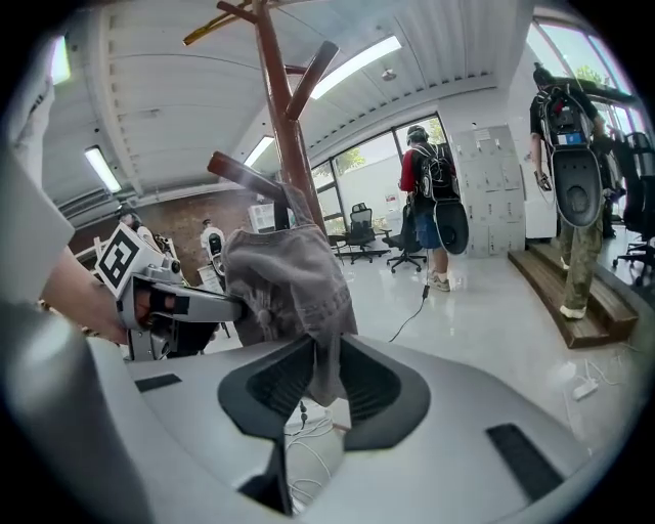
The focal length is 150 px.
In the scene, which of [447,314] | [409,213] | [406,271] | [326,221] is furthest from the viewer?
[326,221]

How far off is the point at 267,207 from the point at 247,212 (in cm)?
60.6

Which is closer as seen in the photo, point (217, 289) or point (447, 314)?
point (447, 314)

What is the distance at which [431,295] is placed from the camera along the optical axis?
4.629 feet

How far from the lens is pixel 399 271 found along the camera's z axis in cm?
215.1

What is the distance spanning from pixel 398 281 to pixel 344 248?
2012 mm

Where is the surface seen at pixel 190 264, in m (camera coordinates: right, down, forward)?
(-3.211, 0.168, 2.896)

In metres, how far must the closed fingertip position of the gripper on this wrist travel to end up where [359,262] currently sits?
3.036

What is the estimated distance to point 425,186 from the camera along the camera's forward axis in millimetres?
1115

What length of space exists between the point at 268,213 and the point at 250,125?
2627 millimetres

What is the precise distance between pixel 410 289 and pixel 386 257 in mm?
1376

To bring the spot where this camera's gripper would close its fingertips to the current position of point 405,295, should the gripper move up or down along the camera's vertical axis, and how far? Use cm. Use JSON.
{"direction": "down", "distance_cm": 36.2}

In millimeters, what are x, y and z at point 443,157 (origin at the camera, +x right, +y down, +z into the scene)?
(1007, -877, 1015)

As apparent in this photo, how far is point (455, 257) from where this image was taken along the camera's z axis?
2.038 metres

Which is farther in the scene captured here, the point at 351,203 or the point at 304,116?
the point at 351,203

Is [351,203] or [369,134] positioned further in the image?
[351,203]

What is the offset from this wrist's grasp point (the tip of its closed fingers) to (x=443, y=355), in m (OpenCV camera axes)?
(0.754, 0.584, 0.651)

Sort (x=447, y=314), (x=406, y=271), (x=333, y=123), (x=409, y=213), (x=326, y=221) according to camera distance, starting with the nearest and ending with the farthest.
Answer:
(x=447, y=314), (x=409, y=213), (x=406, y=271), (x=333, y=123), (x=326, y=221)

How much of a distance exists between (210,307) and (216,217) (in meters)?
4.372

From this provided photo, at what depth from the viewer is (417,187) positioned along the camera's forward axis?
1223mm

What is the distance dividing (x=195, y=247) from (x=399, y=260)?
4.330m

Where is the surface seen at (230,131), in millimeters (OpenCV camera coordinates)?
(-1664, -2153, 1924)

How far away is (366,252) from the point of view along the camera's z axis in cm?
327.2

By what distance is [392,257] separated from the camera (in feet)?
9.355

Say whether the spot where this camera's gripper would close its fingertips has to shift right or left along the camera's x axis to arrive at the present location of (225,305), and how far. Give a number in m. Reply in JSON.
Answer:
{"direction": "left", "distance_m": 0.094}

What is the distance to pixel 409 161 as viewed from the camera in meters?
1.147

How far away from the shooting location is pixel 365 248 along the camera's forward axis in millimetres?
3255
